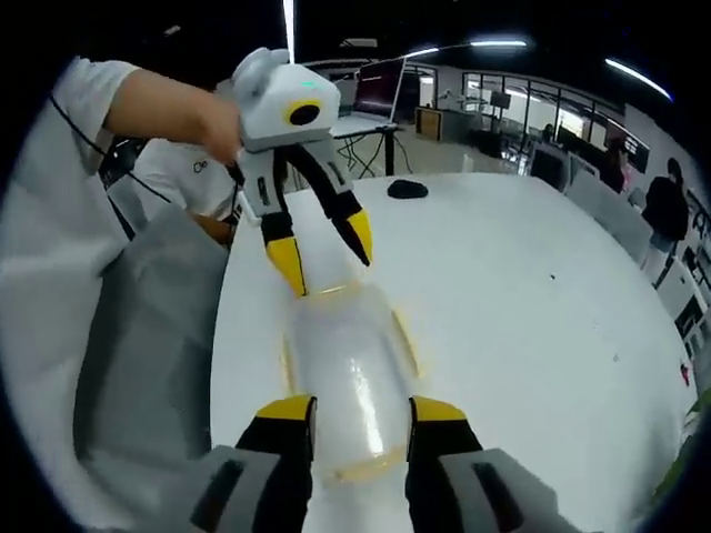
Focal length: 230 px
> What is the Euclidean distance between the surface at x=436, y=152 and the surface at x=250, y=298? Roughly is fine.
About 432 cm apart.
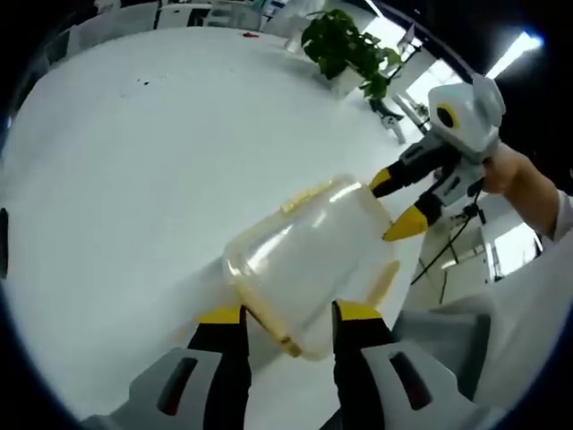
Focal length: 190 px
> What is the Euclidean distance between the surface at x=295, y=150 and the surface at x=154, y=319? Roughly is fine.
About 30 cm apart.
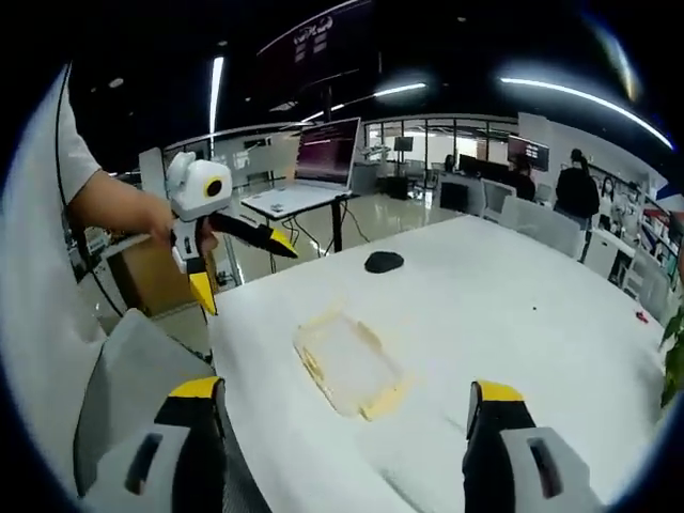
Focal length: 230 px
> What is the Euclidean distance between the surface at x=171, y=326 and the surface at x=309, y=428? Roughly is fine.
About 167 cm apart.
